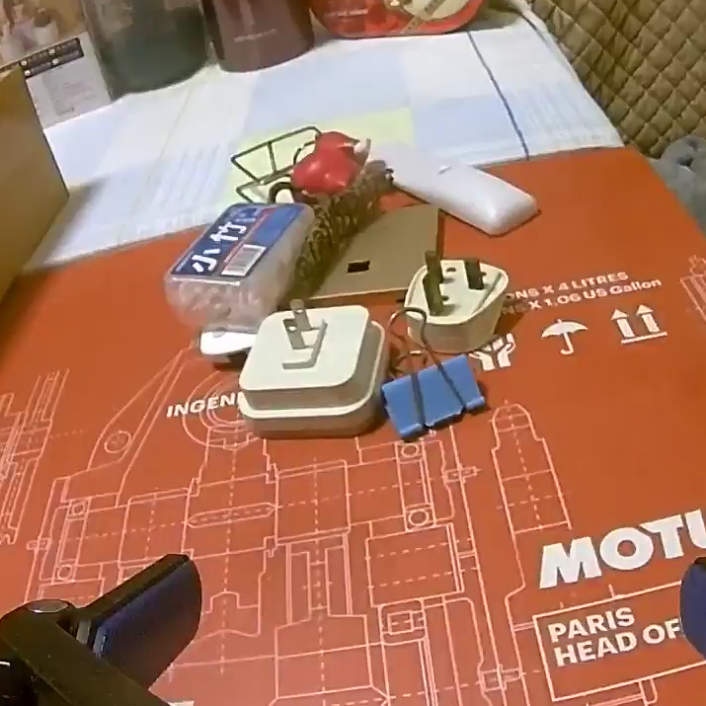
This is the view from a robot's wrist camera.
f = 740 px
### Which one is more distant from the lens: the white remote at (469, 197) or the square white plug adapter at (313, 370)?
That would be the white remote.

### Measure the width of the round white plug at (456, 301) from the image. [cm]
4.8 centimeters, roughly.

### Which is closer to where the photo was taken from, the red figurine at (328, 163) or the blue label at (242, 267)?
The blue label.

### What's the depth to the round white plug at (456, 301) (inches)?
About 14.1 inches from the camera.

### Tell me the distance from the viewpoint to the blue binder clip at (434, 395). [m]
Approximately 0.326 meters.

